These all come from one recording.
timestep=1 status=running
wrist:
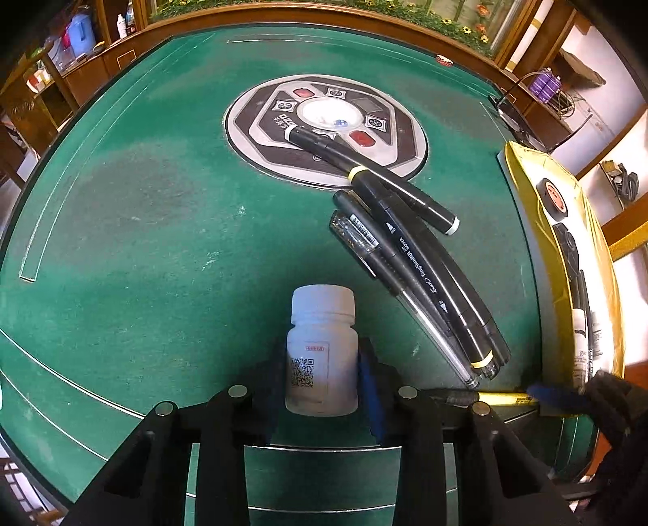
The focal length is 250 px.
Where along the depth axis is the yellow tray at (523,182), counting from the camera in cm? Around 17.9 cm.
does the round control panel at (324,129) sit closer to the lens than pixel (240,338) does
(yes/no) No.
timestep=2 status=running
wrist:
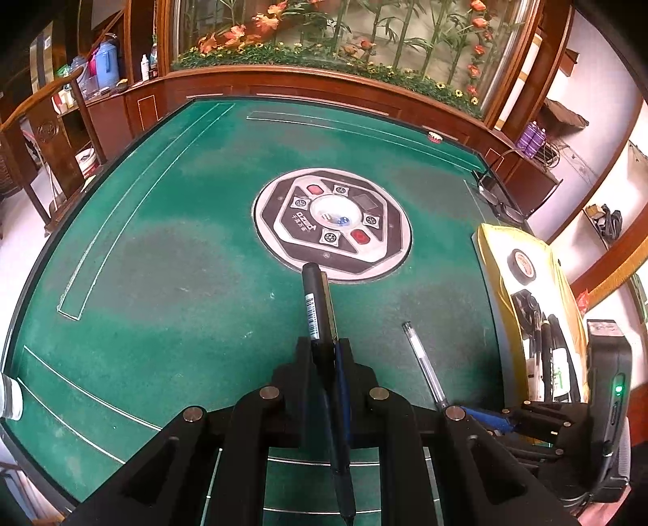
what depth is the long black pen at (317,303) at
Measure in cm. Around 13.0 cm.
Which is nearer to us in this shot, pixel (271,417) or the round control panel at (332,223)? Pixel (271,417).
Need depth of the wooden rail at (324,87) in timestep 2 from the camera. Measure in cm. Around 93.0 cm.
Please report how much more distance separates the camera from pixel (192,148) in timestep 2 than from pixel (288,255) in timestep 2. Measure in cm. Around 8.9 cm.
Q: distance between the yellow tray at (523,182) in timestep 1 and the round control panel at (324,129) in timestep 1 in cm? Around 20.8 cm.
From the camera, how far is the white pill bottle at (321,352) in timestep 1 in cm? Around 9.7 cm.
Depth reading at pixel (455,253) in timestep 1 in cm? Around 16.3 cm.
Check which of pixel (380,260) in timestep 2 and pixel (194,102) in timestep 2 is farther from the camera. Pixel (194,102) in timestep 2.
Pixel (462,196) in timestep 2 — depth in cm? Around 38.5 cm.
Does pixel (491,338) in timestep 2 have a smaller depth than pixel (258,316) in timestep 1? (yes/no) No.
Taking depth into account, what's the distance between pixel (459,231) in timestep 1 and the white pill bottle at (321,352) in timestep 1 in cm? Around 14.7 cm.
